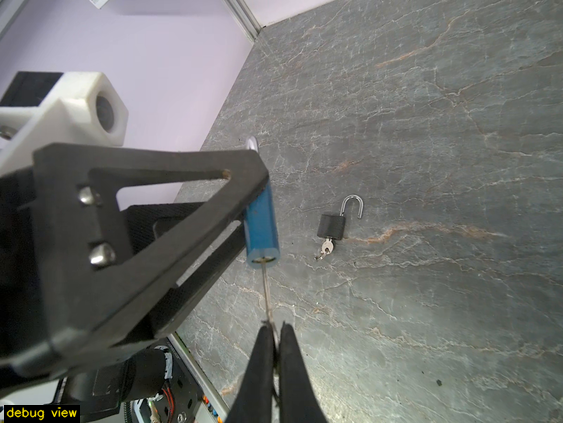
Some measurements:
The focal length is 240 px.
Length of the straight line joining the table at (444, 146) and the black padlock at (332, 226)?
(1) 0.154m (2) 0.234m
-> (1)
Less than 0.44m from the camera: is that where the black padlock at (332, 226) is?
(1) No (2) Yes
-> (2)
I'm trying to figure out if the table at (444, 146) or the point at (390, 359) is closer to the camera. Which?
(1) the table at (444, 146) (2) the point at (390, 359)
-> (2)
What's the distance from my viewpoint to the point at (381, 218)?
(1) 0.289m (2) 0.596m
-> (1)
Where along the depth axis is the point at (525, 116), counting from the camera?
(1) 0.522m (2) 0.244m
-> (2)
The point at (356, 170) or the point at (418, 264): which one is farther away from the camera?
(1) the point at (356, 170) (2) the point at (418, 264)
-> (1)
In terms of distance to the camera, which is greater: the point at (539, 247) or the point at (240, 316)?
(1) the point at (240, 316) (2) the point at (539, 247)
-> (1)
